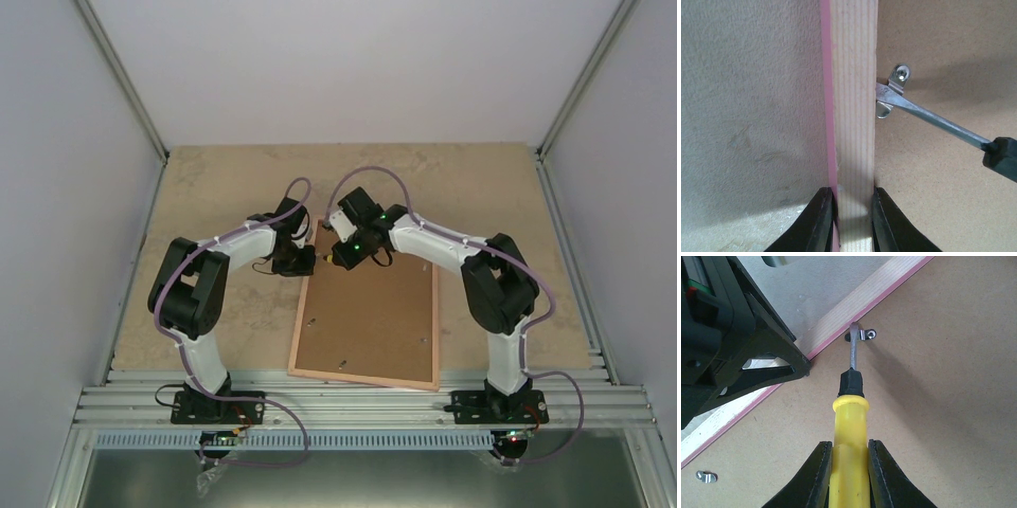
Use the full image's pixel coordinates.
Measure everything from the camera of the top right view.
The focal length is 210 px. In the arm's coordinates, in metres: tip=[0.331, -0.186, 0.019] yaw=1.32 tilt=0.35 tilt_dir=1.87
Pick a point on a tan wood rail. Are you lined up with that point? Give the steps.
Tan wood rail: pixel (854, 105)
Going straight down, the gripper lands at: (852, 199)
Gap right in the picture ≈ -0.004 m
Gap up in the picture ≈ 0.047 m
Picture right, in the arm's axes = (cos(yaw), sin(yaw)) = (cos(1.32), sin(1.32)) = (0.248, 0.969)
Picture up, in the arm's axes = (-sin(yaw), cos(yaw)) = (-0.969, 0.248)
Move = gap right × picture right + gap up × picture up = -0.004 × (0.248, 0.969) + 0.047 × (-0.969, 0.248) = (-0.047, 0.008) m
New position = tip + move = (0.331, -0.186) + (-0.047, 0.008) = (0.284, -0.178) m
Distance to move = √((-0.047)² + 0.008²) = 0.048 m
Lined up (within 0.02 m)? 0.048 ≥ 0.02, so no
